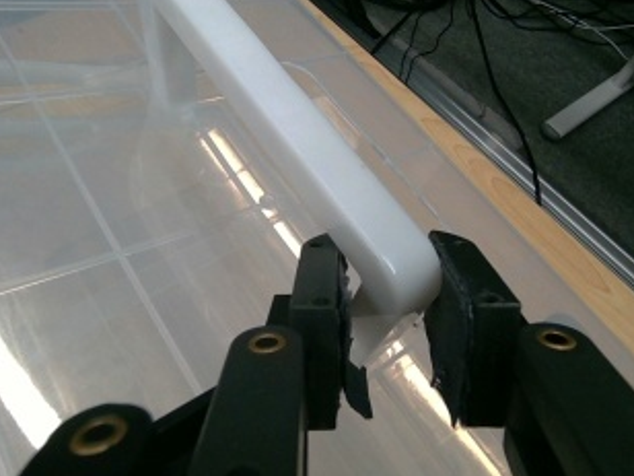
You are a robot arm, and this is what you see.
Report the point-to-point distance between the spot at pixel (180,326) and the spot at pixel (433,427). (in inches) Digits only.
7.5
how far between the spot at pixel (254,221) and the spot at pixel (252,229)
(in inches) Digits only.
0.3
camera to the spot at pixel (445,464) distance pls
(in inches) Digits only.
11.6
